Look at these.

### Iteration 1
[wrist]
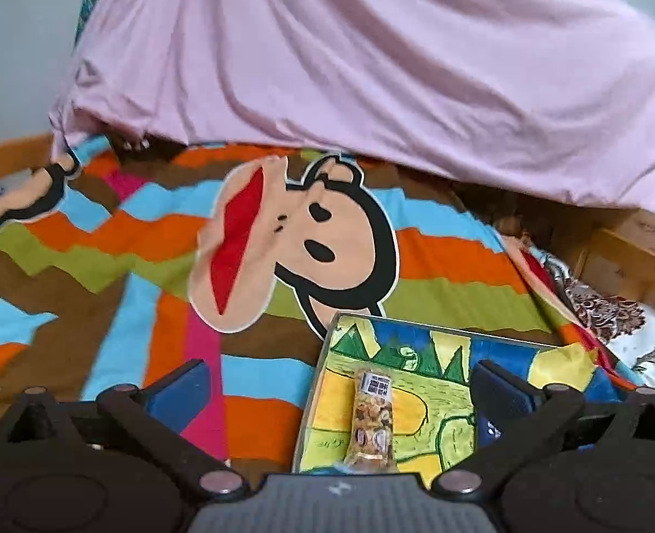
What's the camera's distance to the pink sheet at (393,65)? 70.0 cm.

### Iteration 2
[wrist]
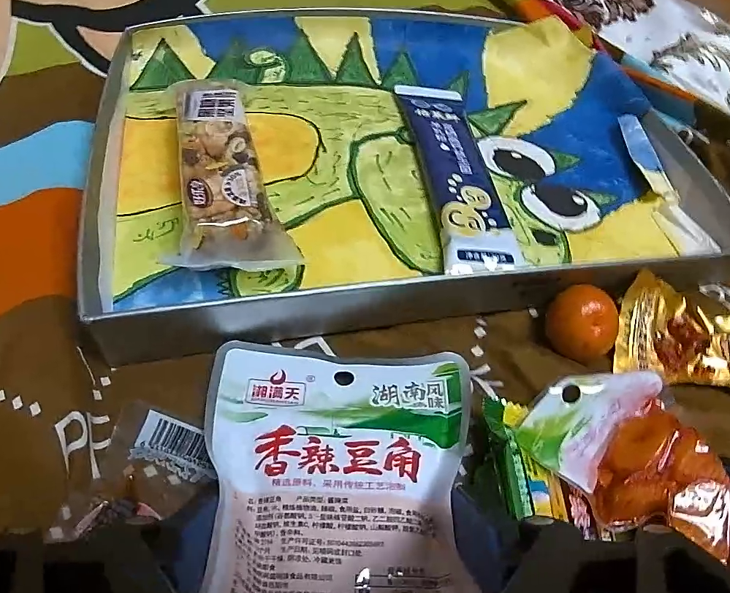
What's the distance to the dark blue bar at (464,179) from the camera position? 28.2 cm.
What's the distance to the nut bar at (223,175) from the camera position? 23.3 cm.
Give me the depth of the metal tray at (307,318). 21.2 cm.
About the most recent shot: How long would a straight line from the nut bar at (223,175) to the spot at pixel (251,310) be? 7.1 cm.
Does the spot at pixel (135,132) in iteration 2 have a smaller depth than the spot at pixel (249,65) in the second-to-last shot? Yes.
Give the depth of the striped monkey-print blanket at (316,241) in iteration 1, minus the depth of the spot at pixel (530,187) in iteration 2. 26.5 cm.
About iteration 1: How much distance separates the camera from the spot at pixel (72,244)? 43.1 cm.
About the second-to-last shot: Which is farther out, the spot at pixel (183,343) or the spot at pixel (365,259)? The spot at pixel (365,259).
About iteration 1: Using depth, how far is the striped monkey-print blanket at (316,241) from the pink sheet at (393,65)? 39.5 cm.
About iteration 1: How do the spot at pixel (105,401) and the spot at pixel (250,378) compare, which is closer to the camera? The spot at pixel (105,401).
